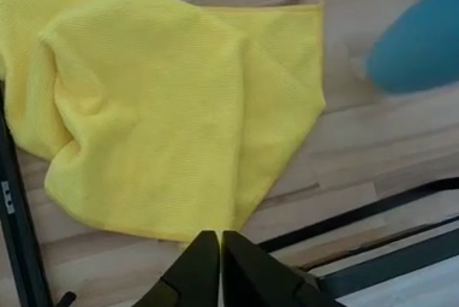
Query: how should u move the fingers to reach the yellow cloth near x=164, y=92 (side, height, depth)
Tell me briefly.
Result: 29 millimetres to the left, 15 millimetres up and 261 millimetres forward.
Query: Please estimate the fingertips' distance from the blue cup near x=458, y=18. Tell me briefly.
Result: 241 millimetres in a straight line.
